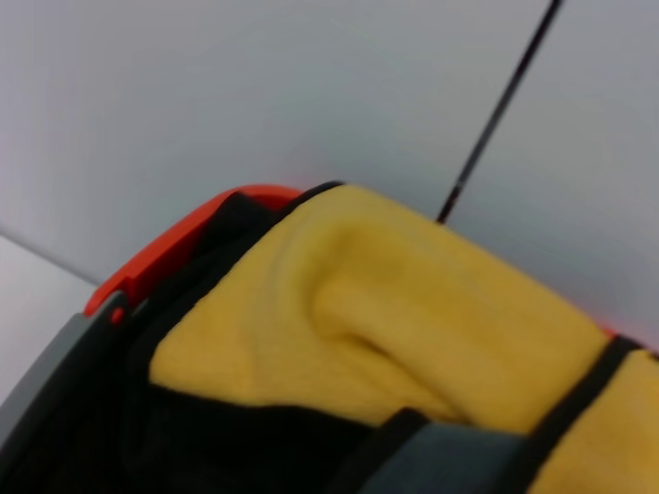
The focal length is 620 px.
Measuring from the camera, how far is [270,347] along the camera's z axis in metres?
0.248

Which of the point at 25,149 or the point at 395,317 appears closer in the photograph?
the point at 395,317

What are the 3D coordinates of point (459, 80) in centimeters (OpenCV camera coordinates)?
(7.0, -9.6, 35.7)

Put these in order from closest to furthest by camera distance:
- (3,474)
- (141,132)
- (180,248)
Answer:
(3,474), (180,248), (141,132)

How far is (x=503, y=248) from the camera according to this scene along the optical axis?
40.1cm

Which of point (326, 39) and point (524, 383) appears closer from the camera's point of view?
point (524, 383)

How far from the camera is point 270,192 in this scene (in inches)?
15.10

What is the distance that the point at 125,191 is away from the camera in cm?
46.5

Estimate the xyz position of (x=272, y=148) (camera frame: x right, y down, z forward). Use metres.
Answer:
(-0.042, -0.066, 0.413)

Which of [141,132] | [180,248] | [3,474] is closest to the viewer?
[3,474]

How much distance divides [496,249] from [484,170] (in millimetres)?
55

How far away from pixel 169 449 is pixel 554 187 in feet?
0.846

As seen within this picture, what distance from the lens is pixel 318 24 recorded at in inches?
14.39

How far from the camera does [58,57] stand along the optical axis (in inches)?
16.76

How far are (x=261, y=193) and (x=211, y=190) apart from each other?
0.075 metres

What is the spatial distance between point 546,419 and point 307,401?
3.52 inches

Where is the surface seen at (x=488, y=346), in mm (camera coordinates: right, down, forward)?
(63, 41, 259)

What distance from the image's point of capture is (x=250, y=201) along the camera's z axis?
1.177 feet

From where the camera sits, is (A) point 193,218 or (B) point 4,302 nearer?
(A) point 193,218

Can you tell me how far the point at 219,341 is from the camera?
257 millimetres

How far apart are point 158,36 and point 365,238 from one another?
0.707ft

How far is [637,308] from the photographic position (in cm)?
39.4

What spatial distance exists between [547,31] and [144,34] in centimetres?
24.4
